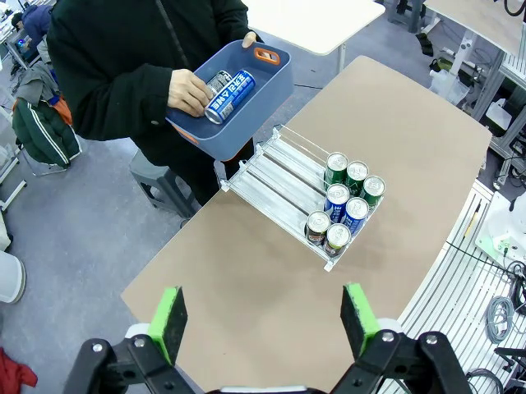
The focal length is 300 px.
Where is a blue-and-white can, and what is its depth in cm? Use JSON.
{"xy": [357, 209], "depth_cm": 62.2}
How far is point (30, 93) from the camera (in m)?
1.45
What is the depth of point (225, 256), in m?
0.76
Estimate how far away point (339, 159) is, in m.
0.68
